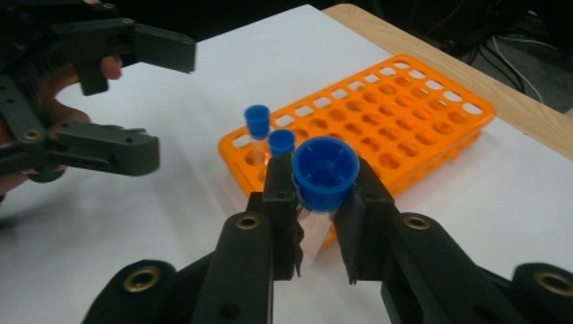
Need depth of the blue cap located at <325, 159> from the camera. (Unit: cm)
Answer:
8.9
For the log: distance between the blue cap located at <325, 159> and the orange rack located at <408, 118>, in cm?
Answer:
21.5
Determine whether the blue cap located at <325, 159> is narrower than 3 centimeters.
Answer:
Yes.
